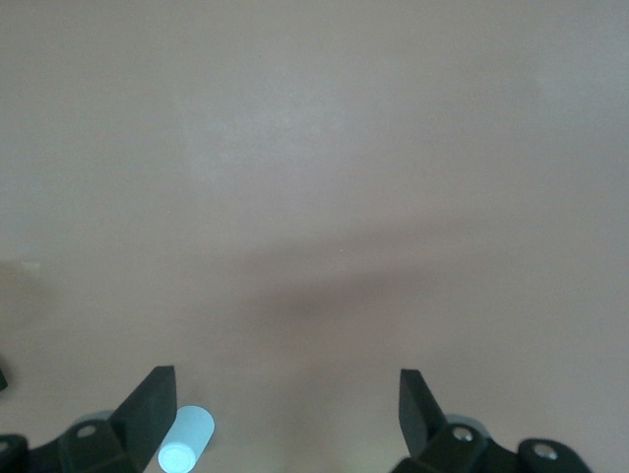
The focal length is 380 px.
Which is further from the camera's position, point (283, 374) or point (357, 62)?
point (283, 374)

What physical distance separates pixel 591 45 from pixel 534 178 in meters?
0.208

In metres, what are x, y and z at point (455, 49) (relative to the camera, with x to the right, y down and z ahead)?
(0.210, -0.278, 0.563)

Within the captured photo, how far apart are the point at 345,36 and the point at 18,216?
57.0cm

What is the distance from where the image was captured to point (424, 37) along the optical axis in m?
0.559

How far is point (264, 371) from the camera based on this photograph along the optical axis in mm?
639

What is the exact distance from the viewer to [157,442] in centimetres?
19.8

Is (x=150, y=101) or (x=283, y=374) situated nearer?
(x=150, y=101)

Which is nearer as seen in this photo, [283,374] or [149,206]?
[149,206]

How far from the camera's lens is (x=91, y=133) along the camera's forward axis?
570mm

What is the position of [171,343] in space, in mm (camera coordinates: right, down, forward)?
(-236, 177, 627)

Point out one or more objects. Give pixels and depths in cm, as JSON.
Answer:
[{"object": "blue cup", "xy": [186, 438], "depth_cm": 57.5}]

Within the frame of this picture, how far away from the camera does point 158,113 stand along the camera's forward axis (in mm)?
568

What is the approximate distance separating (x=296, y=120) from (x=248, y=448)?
22.02 inches

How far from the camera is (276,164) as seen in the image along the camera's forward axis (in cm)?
58.4

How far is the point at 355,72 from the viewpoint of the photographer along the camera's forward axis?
565 millimetres

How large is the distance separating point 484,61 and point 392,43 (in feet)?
0.468

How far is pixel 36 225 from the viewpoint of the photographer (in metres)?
0.591
